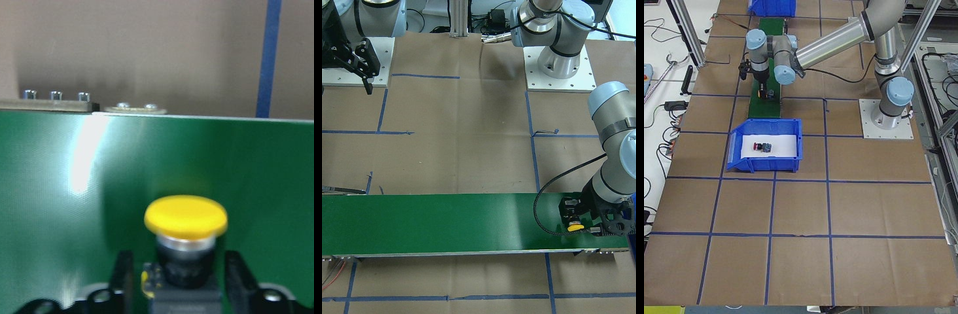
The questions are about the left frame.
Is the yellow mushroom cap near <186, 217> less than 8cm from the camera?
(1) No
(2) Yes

(1)

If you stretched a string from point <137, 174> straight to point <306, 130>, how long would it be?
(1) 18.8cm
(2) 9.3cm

(2)

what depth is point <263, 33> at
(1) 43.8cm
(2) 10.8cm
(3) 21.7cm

(3)

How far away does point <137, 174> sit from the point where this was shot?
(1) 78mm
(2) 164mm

(2)

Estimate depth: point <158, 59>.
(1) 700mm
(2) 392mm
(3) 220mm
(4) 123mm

(3)

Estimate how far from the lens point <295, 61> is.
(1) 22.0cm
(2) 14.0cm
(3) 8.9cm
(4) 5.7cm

(1)

